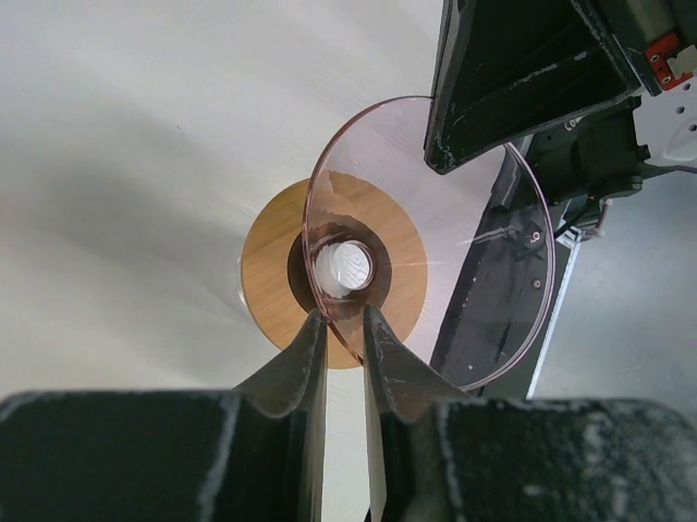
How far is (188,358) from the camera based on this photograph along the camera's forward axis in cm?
35.2

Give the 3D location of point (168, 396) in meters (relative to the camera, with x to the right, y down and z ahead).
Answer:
(-0.015, 0.011, 0.034)

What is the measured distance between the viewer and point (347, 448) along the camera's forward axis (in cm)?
39.3

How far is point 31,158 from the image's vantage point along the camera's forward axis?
328 mm

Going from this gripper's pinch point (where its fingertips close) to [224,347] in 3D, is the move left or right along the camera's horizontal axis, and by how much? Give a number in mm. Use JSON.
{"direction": "left", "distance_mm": 107}

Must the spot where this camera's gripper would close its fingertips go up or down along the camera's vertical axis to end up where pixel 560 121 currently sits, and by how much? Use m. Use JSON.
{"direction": "up", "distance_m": 0.073}

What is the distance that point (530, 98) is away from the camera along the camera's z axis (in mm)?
158

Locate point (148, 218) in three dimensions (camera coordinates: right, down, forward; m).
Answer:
(-0.170, -0.039, 0.354)

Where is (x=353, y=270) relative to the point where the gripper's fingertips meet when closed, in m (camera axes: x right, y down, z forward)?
(0.003, -0.014, 0.101)

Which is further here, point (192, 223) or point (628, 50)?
point (192, 223)

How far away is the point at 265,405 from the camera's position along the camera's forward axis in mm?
69

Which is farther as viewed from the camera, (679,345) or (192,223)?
(679,345)

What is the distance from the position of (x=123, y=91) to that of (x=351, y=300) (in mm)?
281

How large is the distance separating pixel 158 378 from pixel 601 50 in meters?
0.353

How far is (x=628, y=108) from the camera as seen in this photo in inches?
15.42

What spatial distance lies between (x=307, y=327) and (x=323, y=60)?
0.389 meters

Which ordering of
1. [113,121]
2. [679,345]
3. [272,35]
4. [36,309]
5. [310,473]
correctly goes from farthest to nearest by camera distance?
[679,345] > [272,35] > [113,121] > [36,309] > [310,473]

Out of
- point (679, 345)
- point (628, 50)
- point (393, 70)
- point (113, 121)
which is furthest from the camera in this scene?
point (679, 345)

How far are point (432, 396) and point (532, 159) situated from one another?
1.669 feet

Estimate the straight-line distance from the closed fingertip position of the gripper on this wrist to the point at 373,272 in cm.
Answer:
10.7

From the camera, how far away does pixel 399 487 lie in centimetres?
6.1

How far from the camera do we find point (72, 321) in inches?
12.78

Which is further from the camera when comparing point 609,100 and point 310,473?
point 609,100

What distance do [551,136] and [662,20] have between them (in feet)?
1.473

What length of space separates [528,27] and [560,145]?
44.0 centimetres

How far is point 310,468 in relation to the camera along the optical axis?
0.237 feet

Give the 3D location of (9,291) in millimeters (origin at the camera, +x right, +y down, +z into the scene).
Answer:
(-254, 20, 312)
